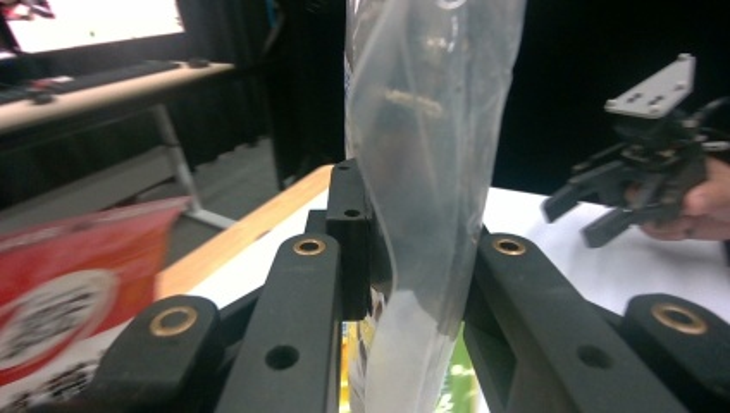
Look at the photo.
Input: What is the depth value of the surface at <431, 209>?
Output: 7.5 cm
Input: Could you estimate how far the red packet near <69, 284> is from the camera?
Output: 20.2 cm
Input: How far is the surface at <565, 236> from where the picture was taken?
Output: 47.0 cm
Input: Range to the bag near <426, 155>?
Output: 7.3 cm
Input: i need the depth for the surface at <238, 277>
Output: 44.6 cm
